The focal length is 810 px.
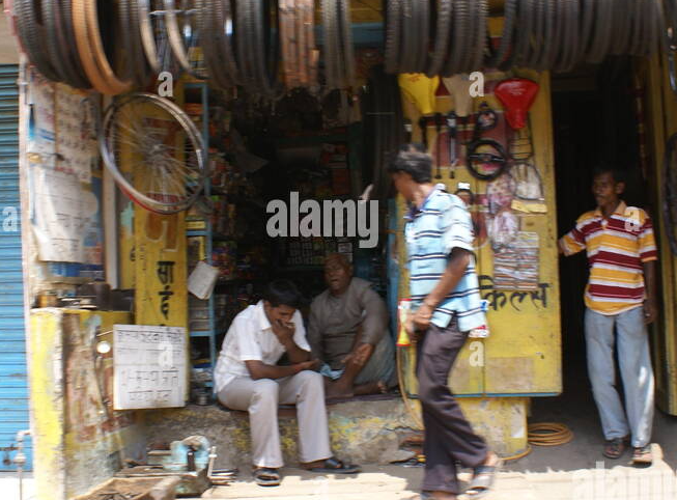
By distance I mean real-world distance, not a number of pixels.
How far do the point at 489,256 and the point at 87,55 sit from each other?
2685 mm

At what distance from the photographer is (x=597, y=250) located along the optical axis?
5.20m

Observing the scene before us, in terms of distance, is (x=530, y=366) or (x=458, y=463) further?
(x=530, y=366)

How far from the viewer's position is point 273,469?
16.1ft

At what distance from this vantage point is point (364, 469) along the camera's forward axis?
202 inches

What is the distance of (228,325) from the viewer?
597cm

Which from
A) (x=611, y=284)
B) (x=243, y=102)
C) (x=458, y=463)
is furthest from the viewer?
(x=243, y=102)

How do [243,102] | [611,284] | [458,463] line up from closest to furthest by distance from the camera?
[458,463] < [611,284] < [243,102]

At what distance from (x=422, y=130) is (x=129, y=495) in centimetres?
286

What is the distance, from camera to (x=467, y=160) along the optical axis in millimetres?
5275

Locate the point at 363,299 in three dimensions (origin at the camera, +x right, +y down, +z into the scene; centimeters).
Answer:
(17, 34, 559)

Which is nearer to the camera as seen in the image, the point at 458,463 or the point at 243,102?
the point at 458,463

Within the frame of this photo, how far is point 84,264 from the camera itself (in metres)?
4.91

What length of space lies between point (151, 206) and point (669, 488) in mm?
3542

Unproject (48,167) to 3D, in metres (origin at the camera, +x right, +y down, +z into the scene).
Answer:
(-1.66, -0.47, 4.62)

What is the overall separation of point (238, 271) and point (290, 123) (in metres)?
1.49

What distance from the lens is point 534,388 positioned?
5.13 meters

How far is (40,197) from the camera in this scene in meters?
4.54

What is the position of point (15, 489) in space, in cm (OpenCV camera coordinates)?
(-210, 155, 520)

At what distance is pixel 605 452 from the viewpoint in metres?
5.16

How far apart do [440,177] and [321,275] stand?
7.00ft

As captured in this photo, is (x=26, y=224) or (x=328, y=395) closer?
(x=26, y=224)

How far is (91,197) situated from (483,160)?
250 centimetres
